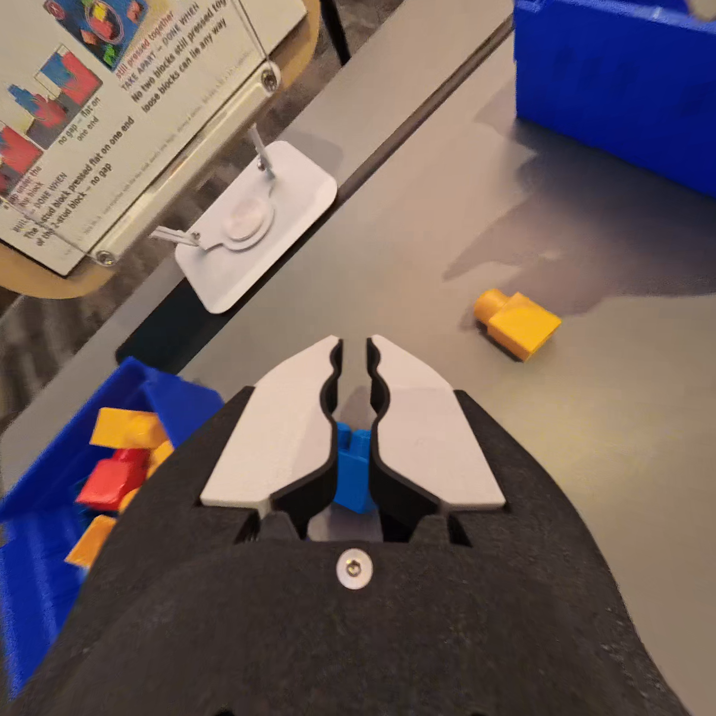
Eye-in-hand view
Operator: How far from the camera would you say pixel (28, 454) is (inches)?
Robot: Approximately 17.8 in.
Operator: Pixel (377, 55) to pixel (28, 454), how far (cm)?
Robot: Approximately 75.4 cm.
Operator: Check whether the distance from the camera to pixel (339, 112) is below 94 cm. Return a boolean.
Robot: True
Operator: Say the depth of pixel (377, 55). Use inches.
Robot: Approximately 15.5 in.
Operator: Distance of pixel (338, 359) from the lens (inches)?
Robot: Approximately 4.8 in.
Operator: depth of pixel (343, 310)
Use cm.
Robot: Approximately 31.7 cm.
